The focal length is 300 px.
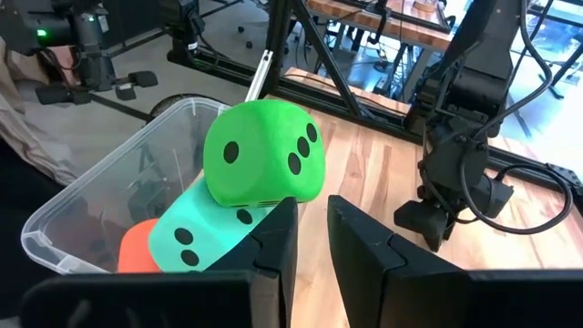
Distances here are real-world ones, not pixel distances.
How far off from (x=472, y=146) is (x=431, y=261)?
31.9 centimetres

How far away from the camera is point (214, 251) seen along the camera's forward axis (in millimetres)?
238

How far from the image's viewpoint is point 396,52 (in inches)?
115.32

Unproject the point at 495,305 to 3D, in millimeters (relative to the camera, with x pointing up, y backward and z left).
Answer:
(-17, -35, -24)

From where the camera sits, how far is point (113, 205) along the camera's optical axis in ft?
1.02

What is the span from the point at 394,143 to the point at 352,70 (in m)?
2.18

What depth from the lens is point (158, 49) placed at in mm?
2539

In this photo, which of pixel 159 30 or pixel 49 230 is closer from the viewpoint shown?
pixel 49 230

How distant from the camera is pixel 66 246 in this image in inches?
10.11

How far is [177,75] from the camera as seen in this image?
227.7cm

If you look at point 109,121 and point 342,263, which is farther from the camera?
point 109,121

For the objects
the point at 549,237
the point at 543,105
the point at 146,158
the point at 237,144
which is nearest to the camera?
the point at 237,144

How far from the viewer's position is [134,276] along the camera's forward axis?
0.04 metres

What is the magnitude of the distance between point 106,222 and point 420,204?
38.8cm

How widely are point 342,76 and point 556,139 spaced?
10.294 feet

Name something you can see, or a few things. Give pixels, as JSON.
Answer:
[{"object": "clear bin", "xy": [82, 210]}]

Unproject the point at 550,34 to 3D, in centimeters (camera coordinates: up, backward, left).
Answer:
(164.7, -377.8, -335.5)

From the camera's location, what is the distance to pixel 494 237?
0.52 metres
